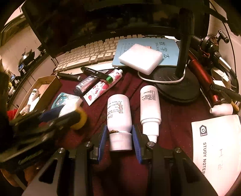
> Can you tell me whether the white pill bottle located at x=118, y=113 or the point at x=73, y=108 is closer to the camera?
The closer one is the white pill bottle located at x=118, y=113.
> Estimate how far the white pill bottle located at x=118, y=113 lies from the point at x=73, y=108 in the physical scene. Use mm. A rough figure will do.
It comes to 78 millimetres.
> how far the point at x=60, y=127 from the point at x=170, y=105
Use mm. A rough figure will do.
Straight line: 167 millimetres.
